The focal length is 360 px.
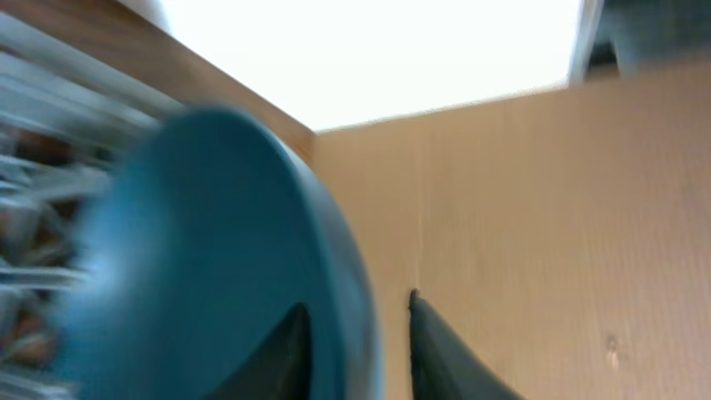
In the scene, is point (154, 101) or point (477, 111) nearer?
point (154, 101)

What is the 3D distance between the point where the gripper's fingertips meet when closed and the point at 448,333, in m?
0.031

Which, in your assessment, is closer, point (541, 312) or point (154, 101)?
point (154, 101)

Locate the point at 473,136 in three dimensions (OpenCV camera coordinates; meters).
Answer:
(0.155, -0.079, 0.458)

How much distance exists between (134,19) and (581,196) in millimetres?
473

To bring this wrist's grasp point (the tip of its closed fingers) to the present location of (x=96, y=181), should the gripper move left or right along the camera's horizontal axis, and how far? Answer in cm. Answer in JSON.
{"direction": "left", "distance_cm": 17.4}

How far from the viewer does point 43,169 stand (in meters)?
0.228

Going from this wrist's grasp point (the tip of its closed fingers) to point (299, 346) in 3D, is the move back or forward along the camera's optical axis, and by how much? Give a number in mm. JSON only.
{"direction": "back", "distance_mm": 19}

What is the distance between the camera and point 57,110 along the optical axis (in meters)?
0.212

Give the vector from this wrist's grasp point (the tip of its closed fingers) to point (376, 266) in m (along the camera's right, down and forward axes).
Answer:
(0.032, 0.056, 0.387)

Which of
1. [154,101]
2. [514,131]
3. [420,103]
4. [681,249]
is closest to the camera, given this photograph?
[154,101]

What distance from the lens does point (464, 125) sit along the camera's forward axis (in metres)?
0.466

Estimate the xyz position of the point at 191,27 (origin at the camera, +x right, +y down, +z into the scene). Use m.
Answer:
(-0.150, -0.160, 0.334)

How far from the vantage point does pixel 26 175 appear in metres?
0.221

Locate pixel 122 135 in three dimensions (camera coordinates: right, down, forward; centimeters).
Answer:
(-15.4, -4.2, 24.0)

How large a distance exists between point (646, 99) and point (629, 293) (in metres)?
0.205

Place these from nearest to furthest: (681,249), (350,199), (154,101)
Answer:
(154,101), (681,249), (350,199)

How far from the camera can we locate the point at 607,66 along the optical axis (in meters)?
0.400

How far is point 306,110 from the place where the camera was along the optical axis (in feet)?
1.657

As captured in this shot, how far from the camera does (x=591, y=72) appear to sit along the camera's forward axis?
40.3cm

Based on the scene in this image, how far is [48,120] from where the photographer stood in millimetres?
215

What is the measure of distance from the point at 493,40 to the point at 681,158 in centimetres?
22.2

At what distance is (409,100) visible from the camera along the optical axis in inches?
18.61

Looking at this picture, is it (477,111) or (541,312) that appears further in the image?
(477,111)

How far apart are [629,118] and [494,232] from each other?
0.607 ft

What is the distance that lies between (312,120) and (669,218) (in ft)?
1.425

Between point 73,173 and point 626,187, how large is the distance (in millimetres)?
489
